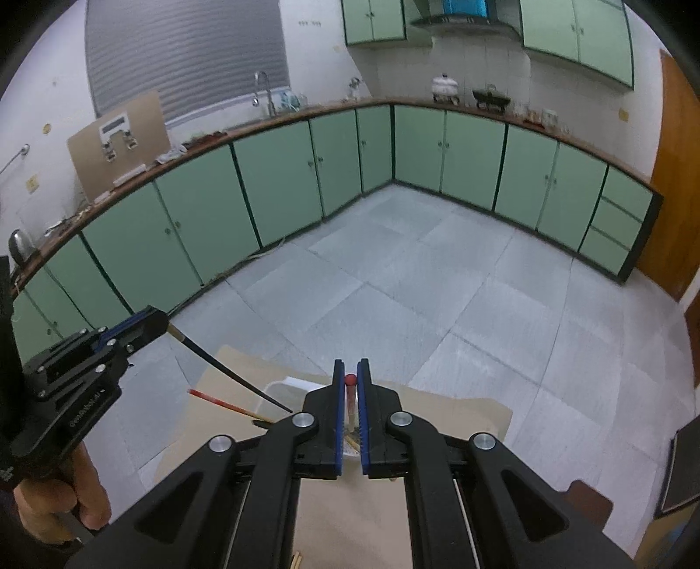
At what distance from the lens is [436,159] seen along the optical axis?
1815mm

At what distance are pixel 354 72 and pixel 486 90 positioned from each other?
1245 mm

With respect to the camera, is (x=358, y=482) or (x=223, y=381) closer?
(x=358, y=482)

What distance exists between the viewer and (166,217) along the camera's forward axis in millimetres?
1049

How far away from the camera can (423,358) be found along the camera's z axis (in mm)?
1053

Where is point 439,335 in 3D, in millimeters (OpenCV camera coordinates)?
(391, 161, 1127)

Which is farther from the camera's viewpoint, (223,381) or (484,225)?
(484,225)

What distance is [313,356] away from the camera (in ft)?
3.627

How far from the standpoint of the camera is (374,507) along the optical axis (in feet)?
1.021

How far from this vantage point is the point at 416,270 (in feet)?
4.676

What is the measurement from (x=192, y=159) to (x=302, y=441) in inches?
54.56

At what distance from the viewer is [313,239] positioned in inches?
67.36

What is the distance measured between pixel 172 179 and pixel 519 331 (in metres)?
1.793

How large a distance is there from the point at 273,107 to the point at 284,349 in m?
1.609

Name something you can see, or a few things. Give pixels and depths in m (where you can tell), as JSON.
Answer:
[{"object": "holder", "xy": [285, 388], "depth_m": 0.337}, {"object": "dark chopstick", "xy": [228, 372]}, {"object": "cardboard-covered table", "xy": [460, 412], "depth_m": 0.406}, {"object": "red-tipped chopstick", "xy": [350, 396]}]

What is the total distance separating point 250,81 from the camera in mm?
1350

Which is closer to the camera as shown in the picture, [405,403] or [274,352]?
[405,403]

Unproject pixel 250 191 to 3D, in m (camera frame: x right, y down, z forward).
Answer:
(-0.548, -0.593, 1.337)
